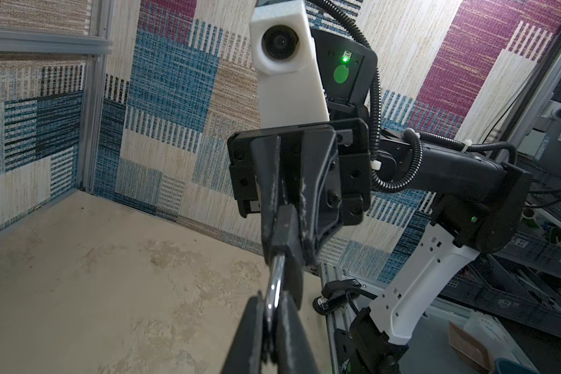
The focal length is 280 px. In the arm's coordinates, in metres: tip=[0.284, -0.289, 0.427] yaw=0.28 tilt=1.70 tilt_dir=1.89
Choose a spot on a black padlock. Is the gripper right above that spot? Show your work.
Black padlock: at (287, 232)
Spot straight below the gripper: below the picture
Offset right in the picture ≈ 0.005 m
Offset up in the picture ≈ 0.028 m
Picture right, in the arm's axes = (cos(yaw), sin(yaw)) = (cos(0.28), sin(0.28)) = (0.961, 0.276)
Picture up, in the arm's axes = (-sin(yaw), cos(yaw)) = (-0.276, 0.961)
Move = offset right × picture right + offset up × picture up = 0.005 × (0.961, 0.276) + 0.028 × (-0.276, 0.961) = (-0.003, 0.028) m
New position = tip + move = (0.284, -0.289) + (-0.003, 0.028) = (0.281, -0.261) m
Length of the move = √((-0.003)² + 0.028²) = 0.028 m
Lined up (within 0.02 m)? 0.028 ≥ 0.02, so no
